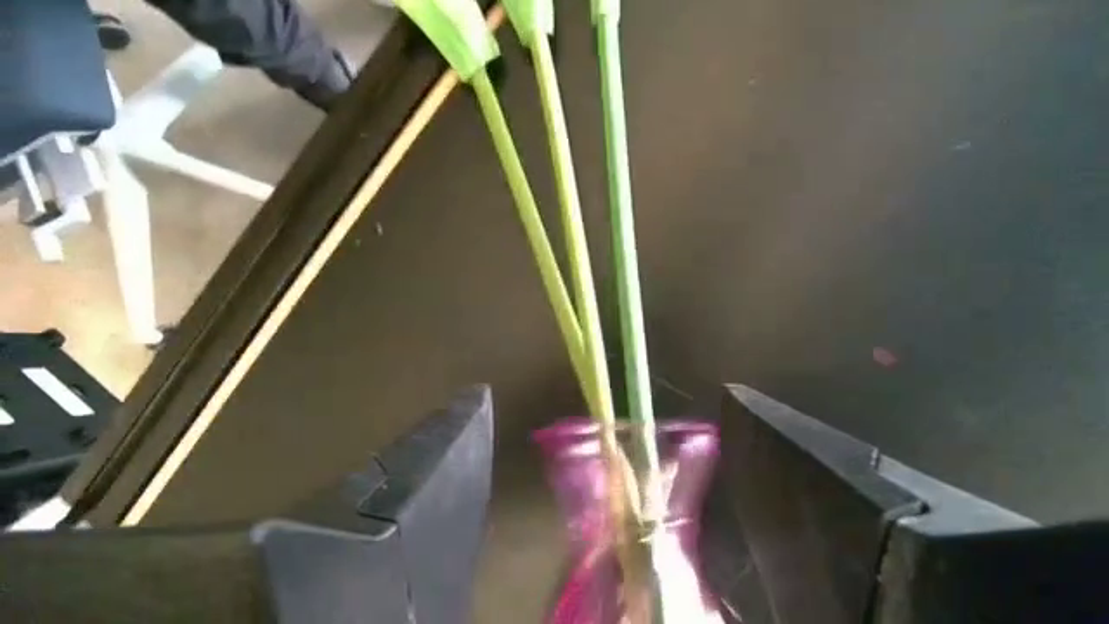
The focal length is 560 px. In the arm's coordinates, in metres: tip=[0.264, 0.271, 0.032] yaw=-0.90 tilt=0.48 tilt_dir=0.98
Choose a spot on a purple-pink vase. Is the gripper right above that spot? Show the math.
Purple-pink vase: pixel (581, 477)
Where the gripper would land: (626, 398)
Offset right in the picture ≈ -0.011 m
Offset up in the picture ≈ -0.019 m
Picture right, in the arm's axes = (cos(yaw), sin(yaw)) = (cos(-0.90), sin(-0.90)) = (0.622, -0.783)
Picture up, in the arm's axes = (-sin(yaw), cos(yaw)) = (0.783, 0.622)
Move = offset right × picture right + offset up × picture up = -0.011 × (0.622, -0.783) + (-0.019) × (0.783, 0.622) = (-0.022, -0.003) m
Goal = tip + move = (0.264, 0.271) + (-0.022, -0.003) = (0.242, 0.268) m
Length of the move = √((-0.022)² + (-0.003)²) = 0.022 m
Lined up (within 0.02 m)? 0.022 ≥ 0.02, so no
